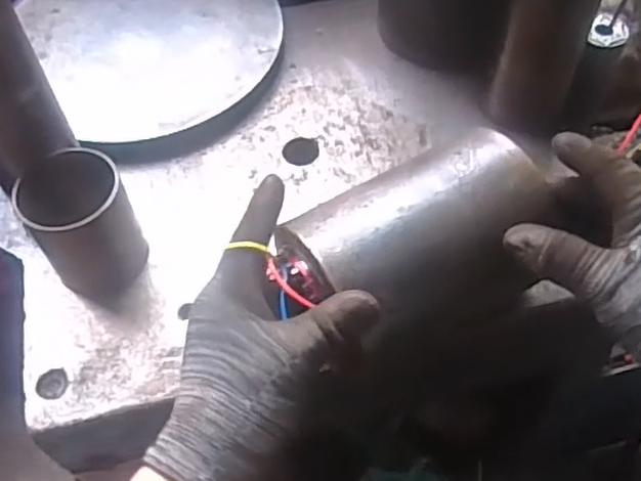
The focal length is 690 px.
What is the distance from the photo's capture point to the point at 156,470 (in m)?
0.337

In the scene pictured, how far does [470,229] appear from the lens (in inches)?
15.72

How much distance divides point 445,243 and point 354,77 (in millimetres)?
283

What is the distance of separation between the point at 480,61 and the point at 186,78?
0.259 m

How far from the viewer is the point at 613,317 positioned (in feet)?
1.182

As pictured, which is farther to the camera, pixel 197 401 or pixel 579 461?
pixel 579 461

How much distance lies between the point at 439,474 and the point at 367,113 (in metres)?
0.439

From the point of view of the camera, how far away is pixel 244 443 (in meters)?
0.337

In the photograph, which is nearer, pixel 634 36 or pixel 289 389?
pixel 289 389

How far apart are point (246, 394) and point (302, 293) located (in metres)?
0.073

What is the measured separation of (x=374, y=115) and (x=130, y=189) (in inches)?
8.52

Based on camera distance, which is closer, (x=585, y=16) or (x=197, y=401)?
(x=197, y=401)

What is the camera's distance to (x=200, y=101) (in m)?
0.583

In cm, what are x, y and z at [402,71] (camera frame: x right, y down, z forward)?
(7.6, -15.6, 63.2)

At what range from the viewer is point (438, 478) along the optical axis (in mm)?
794

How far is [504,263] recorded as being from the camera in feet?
1.405

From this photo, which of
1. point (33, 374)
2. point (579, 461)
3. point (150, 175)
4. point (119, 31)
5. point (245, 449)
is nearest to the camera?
point (245, 449)

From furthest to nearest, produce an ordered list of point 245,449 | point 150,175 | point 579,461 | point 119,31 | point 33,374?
point 579,461, point 119,31, point 150,175, point 33,374, point 245,449

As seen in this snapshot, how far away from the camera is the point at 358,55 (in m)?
0.651

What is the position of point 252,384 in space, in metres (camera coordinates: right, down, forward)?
(-0.034, 0.072, 0.342)

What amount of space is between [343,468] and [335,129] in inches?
15.97

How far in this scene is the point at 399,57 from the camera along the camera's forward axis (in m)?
0.642

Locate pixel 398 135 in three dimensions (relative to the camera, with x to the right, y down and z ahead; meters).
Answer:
(0.066, -0.089, 0.581)
